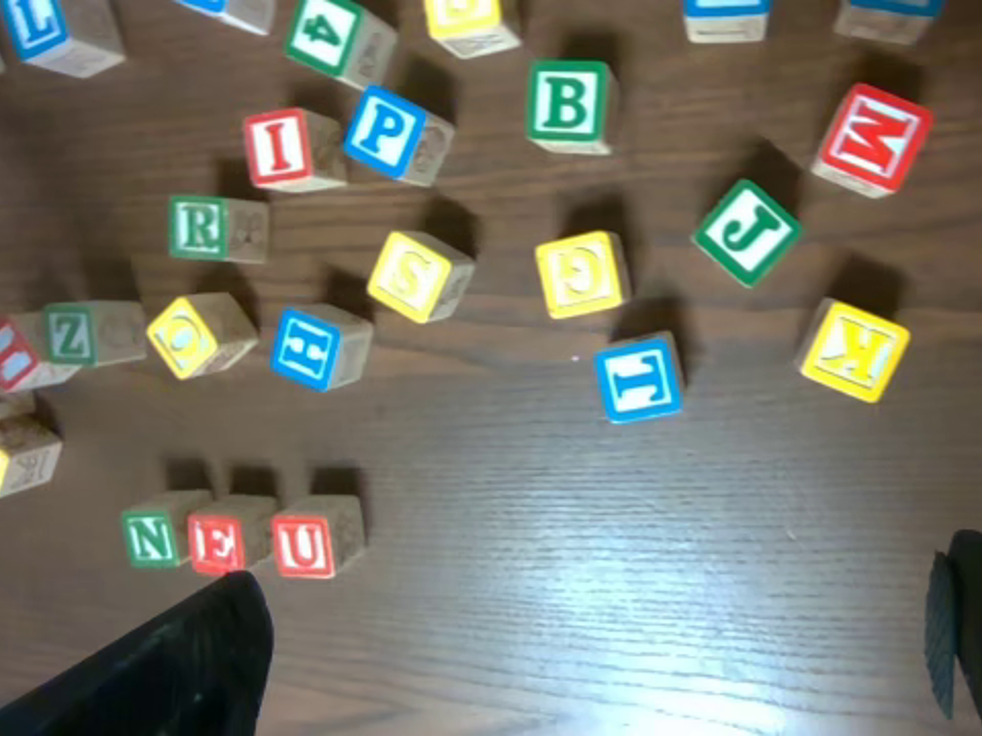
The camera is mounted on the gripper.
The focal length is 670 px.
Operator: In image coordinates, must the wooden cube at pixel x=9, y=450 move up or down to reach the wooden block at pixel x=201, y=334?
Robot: Up
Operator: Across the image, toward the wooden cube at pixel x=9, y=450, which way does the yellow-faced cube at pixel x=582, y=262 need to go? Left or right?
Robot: Left
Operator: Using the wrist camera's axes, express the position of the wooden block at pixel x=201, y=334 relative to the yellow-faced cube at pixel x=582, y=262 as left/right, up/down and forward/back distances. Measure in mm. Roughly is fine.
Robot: 177 millimeters to the left / 26 millimeters down / 44 millimeters forward
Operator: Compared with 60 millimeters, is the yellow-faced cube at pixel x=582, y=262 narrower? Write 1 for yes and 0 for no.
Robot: 1
